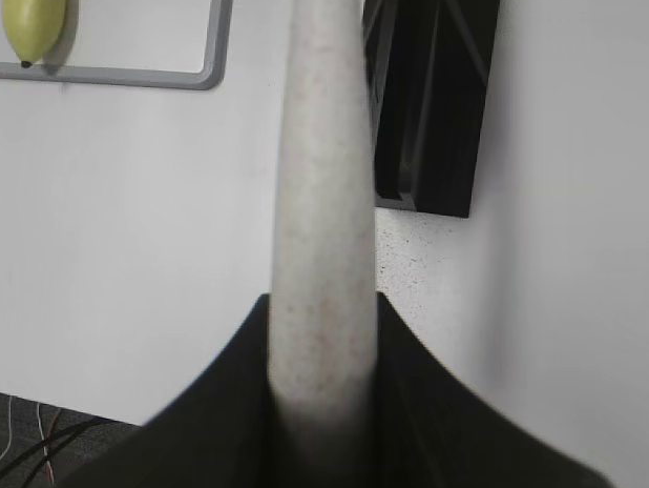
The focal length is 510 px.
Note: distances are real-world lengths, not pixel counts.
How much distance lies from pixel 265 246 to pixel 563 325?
18.0cm

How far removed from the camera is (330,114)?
3.37 inches

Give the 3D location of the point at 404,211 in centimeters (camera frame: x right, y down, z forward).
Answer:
(4.8, -1.9, 30.9)

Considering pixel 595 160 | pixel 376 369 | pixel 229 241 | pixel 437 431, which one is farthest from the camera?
pixel 229 241

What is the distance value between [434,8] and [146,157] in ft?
0.746

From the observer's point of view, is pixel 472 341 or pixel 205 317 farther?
pixel 205 317

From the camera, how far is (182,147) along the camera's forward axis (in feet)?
1.113

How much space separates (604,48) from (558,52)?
0.024 meters

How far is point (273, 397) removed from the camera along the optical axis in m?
0.090

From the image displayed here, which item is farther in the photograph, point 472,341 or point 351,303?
point 472,341

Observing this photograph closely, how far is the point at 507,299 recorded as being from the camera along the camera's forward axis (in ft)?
0.973

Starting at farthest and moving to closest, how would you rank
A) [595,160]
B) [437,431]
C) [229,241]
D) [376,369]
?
1. [229,241]
2. [595,160]
3. [376,369]
4. [437,431]

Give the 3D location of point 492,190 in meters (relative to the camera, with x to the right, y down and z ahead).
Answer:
(0.097, -0.031, 0.298)

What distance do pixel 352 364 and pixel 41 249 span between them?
339mm

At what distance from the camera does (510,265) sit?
0.971 feet

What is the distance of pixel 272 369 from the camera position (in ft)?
0.297

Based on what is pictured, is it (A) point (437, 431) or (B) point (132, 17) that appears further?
(B) point (132, 17)

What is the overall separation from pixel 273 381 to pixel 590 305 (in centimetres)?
25.1

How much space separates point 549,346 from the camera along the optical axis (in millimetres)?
292

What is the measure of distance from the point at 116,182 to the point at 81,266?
0.203 feet

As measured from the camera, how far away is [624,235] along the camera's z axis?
28.3cm

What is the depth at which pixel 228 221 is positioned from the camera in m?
0.332

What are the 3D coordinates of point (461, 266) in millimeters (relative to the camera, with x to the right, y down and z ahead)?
(80, 13, 302)
